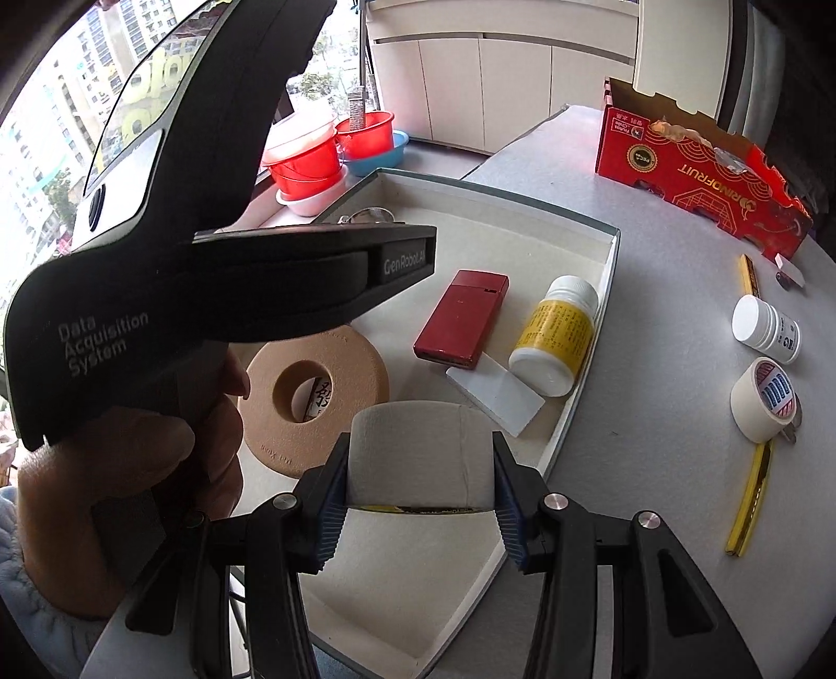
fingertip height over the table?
I'd estimate 34 mm.
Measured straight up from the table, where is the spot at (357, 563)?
Its height is 0 mm.
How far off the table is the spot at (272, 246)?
Its height is 135 mm.
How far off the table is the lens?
The camera is at 164 mm.
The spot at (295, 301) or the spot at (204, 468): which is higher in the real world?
The spot at (295, 301) is higher.
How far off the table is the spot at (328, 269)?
Its height is 126 mm.
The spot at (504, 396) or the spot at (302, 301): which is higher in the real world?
The spot at (302, 301) is higher.
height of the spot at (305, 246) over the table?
It's 132 mm up.
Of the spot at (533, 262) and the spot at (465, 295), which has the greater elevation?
The spot at (465, 295) is higher.
